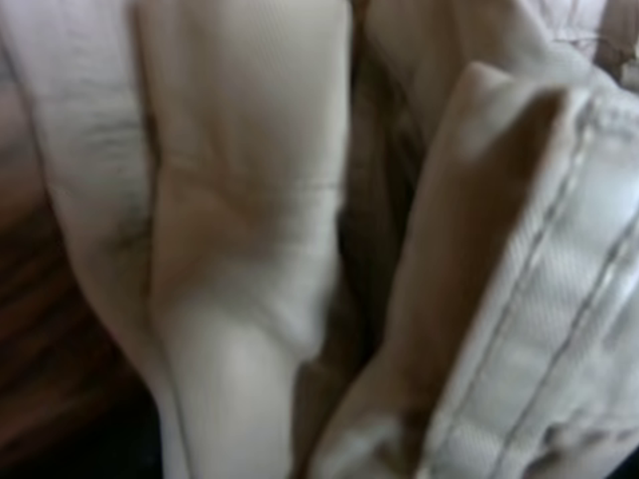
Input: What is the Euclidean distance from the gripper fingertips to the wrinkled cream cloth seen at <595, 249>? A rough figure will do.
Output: about 0.06 m
